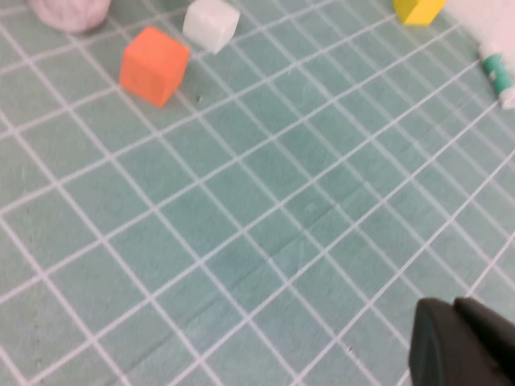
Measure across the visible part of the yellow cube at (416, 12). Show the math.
True size ≈ 4.1 cm
Endpoints: (397, 12), (438, 12)
Size in pixels = 438 − 397 = 41 px
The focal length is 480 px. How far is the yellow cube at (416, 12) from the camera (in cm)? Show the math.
Depth = focal length × true size ÷ size in pixels = 480 × 4.1 ÷ 41 = 48.0 cm
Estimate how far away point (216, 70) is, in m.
0.408
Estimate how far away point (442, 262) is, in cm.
37.2
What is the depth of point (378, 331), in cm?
32.4
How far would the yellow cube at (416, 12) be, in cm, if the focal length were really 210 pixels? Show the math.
Depth = focal length × true size ÷ size in pixels = 210 × 4.1 ÷ 41 = 21.0 cm
